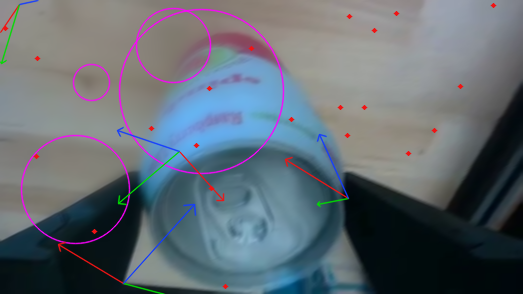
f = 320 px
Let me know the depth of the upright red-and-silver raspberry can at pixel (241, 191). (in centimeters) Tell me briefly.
The depth is 9.4 cm.
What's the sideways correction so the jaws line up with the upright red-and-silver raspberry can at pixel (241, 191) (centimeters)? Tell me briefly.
Best guess: 0.4 cm left.
